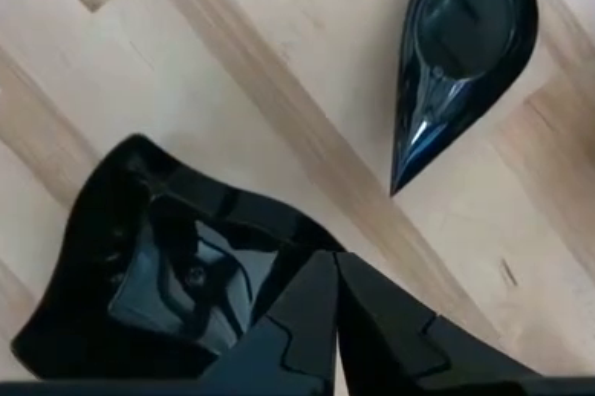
Is the square plate near <172, 282> found on the right side of the jaws from the camera's view? (Use "can't see it" if it's out of view.)
No

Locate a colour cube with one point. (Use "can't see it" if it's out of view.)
can't see it

